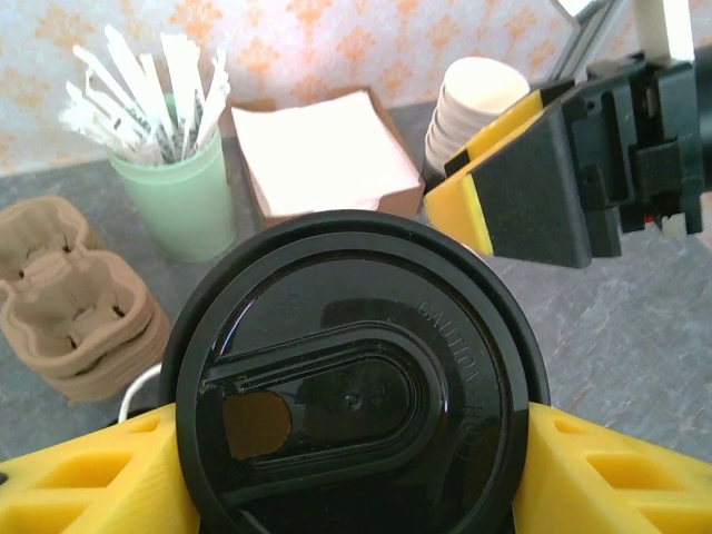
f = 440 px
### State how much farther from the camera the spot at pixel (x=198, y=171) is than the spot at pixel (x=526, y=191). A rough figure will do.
Depth difference is 260 mm.

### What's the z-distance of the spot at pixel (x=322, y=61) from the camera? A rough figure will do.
That's 631 mm.

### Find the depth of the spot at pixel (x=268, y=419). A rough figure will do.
The spot at pixel (x=268, y=419) sits about 88 mm away.

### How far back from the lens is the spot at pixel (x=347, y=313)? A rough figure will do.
Estimated at 92 mm.

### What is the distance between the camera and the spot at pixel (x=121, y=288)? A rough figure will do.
The depth is 382 mm.

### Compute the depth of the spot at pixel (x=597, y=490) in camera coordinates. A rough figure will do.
Roughly 62 mm.

